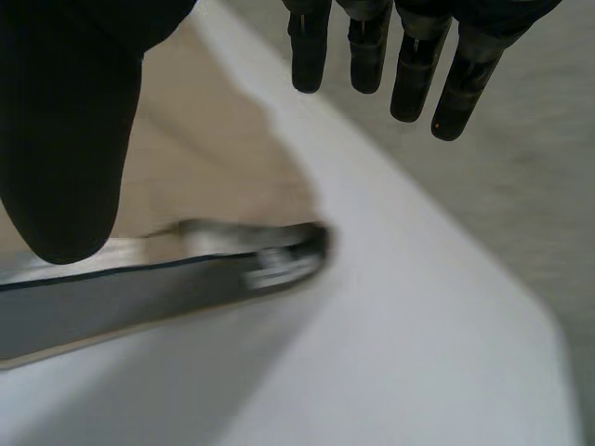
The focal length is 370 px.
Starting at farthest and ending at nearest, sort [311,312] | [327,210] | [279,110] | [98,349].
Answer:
1. [279,110]
2. [327,210]
3. [311,312]
4. [98,349]

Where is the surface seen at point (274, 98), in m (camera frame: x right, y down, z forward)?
(-0.032, -0.200, 0.604)

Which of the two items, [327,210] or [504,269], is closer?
[327,210]

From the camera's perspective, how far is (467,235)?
68.4 centimetres

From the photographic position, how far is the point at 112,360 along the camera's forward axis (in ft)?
0.71

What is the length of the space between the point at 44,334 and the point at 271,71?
60.1cm

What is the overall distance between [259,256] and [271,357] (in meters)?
0.09

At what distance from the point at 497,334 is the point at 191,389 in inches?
17.58

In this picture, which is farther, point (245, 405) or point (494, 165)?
point (494, 165)

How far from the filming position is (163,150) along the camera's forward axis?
36.8 centimetres

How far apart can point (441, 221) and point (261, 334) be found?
0.48 m

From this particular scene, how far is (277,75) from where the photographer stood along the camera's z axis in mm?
688

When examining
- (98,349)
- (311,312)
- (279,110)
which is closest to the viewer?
(98,349)

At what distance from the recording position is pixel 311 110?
66.6 cm

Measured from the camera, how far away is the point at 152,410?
0.692 feet

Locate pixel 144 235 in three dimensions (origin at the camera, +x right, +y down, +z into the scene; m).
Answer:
(-0.118, 0.012, 0.288)

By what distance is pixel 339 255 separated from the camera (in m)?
0.41

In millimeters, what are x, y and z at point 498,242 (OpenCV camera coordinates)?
(378, 43, 673)

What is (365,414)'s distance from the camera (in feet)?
0.96

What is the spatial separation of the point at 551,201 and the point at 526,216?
0.149 ft

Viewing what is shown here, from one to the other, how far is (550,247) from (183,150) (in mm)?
625

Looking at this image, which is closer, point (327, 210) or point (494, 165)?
point (327, 210)

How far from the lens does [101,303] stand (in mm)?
234
